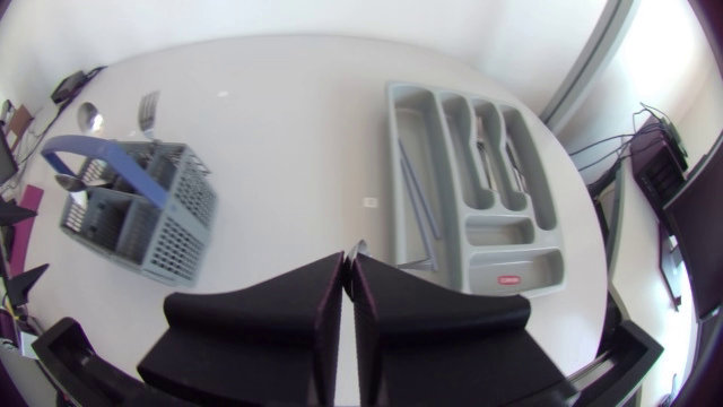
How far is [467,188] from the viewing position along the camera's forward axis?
0.382 meters

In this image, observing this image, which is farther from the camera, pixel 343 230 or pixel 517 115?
pixel 517 115

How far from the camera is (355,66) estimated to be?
0.526 metres

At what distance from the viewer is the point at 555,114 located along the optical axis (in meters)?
0.477

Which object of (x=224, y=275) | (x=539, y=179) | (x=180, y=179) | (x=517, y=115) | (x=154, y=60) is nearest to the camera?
(x=180, y=179)

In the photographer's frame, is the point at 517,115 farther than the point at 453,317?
Yes

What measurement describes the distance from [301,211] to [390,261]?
0.450ft

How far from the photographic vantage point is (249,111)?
1.437 ft

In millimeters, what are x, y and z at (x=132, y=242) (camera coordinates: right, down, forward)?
(-237, 57, 200)

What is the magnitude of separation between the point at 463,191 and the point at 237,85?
0.486 metres

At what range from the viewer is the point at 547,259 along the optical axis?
0.314 m

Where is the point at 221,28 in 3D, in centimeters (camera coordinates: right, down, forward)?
(-37.7, -47.2, 57.1)

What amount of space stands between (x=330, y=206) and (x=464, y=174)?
8.87 inches

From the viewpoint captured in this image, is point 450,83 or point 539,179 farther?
point 450,83

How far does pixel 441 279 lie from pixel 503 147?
0.266m

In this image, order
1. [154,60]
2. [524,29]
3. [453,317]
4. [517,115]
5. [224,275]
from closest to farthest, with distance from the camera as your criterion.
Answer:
[453,317] < [224,275] < [517,115] < [524,29] < [154,60]

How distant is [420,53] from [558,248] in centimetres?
55.2

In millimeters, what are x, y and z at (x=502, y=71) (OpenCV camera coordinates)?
(472, -371, 642)

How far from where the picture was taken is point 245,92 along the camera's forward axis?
1.530 ft

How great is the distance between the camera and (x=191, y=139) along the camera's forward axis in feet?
1.307

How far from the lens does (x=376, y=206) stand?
0.359 meters

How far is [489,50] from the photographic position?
1.930 ft

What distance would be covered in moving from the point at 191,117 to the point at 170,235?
312 mm
